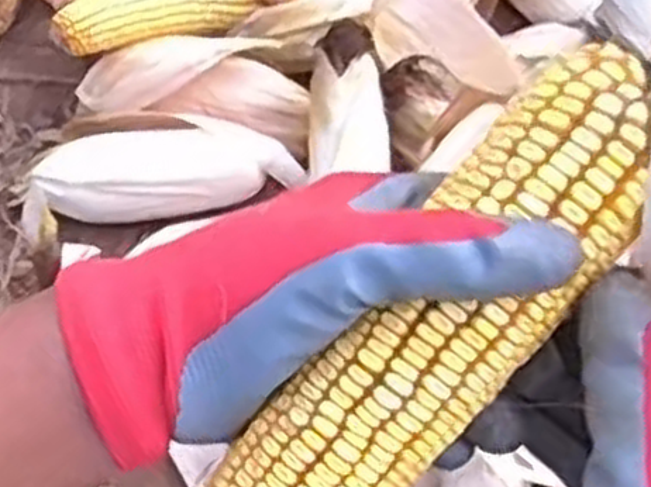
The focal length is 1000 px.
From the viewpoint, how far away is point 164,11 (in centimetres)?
85.9

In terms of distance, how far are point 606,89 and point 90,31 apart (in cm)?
61.6

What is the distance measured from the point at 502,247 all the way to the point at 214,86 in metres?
0.612

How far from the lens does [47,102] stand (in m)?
0.896

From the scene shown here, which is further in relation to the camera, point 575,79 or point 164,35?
point 164,35

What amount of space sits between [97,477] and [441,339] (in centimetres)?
11.3

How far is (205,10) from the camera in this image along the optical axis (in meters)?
0.878

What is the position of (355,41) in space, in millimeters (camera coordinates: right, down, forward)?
(22, -160, 805)

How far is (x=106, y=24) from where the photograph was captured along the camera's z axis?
0.835 meters

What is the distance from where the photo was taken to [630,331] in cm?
28.3

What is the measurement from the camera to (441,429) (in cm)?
29.2

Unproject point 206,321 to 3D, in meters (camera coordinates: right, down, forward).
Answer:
(-0.034, 0.022, 0.281)

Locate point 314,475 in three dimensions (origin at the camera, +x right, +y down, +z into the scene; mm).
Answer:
(-3, 67, 289)

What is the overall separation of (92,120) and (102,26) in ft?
0.264

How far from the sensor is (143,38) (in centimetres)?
85.4

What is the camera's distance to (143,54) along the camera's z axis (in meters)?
0.840

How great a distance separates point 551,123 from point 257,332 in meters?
0.102

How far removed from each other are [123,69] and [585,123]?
0.615 meters

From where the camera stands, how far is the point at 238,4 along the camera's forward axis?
0.891 meters
